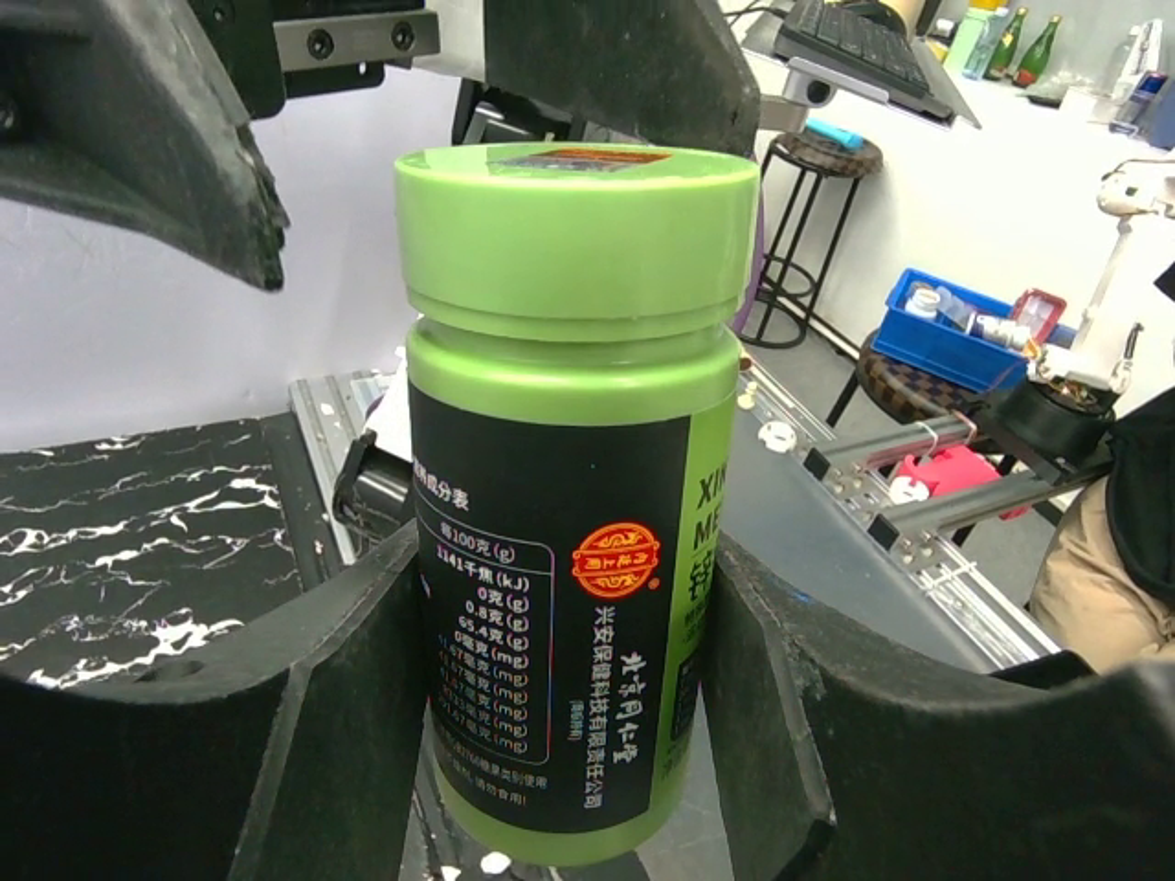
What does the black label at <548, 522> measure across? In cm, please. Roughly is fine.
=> 4 centimetres
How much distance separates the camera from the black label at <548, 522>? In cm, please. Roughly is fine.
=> 9 centimetres
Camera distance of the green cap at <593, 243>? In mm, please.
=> 78 millimetres
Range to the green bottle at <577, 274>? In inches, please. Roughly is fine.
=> 3 inches
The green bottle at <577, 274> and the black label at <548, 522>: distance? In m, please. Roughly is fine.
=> 0.03 metres
